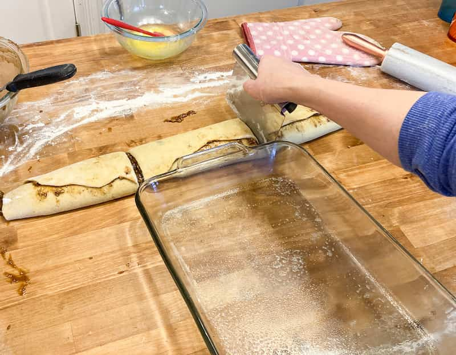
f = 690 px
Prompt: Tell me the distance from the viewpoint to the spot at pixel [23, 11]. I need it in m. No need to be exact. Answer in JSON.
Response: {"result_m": 1.51}

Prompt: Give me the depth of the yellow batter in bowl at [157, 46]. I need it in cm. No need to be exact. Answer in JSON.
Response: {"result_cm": 116}

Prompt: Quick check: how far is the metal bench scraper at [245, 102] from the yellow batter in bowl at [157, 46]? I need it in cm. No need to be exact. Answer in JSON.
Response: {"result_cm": 19}

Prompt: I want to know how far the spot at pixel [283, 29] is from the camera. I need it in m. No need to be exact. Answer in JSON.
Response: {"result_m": 1.28}

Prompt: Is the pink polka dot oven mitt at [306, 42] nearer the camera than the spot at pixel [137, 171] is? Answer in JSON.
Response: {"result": false}

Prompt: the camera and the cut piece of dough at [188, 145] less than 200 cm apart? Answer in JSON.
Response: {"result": true}

